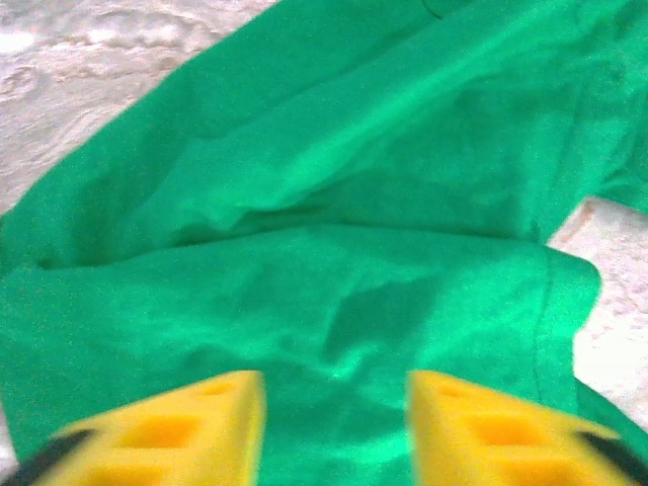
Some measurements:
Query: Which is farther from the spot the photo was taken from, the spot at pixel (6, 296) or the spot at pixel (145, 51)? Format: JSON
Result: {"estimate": "spot at pixel (145, 51)"}
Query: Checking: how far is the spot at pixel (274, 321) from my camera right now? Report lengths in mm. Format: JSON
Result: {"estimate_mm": 166}
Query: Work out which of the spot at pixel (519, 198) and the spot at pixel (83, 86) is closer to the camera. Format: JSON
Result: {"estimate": "spot at pixel (519, 198)"}
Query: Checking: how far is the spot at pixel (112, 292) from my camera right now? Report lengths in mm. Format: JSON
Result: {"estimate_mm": 166}
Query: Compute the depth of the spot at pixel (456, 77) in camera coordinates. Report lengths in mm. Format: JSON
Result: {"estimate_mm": 172}
